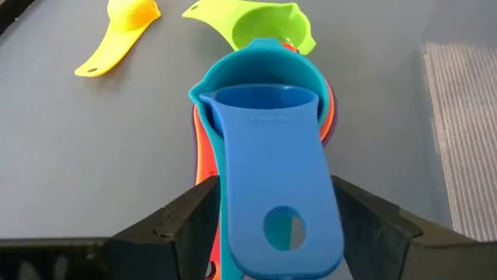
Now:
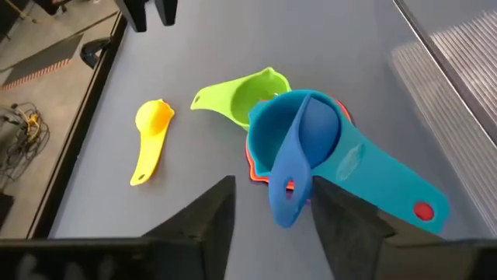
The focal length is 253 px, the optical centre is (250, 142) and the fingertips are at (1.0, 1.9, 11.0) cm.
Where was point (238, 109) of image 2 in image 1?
[241, 36]
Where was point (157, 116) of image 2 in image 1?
[138, 10]
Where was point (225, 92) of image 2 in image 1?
[231, 11]
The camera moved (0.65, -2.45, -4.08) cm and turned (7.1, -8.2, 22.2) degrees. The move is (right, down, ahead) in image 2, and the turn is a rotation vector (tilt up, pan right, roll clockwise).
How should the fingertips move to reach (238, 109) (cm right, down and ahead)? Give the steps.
In image 1: (241, 36)
Lens distortion: small
With the camera's turn undone = (241, 36) rotated by (-7.1, 8.2, -22.2) degrees = (244, 75)
Shift in y = 75 - 109 = -34 px
Pixels from centre = 75 - 142 = -67 px
Depth = (focal length · move down - pixels from centre · move ahead) / shift = (253 · (-2.45) - (-67) · (-4.08)) / (-34) = (-619.85 - 273.36) / (-34) = -893.21 / (-34) = 26.3 cm
Right of the camera = (x - centre x) · depth / focal length = (238 - 250) · 26.3 / 253 = -1.2 cm
Down from the camera = (y - centre y) · depth / focal length = (109 - 142) · 26.3 / 253 = -3.4 cm
From the fingertips = (right, down, depth) - fingertips = (-1.2, -3.4, 26.3) - (1.0, 1.9, 11.0) = (-2.2, -5.3, 15.3) cm
If I closed now, would that point be between the fingertips? no
